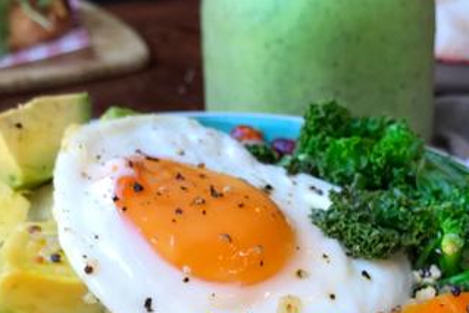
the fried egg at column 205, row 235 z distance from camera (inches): 13.6
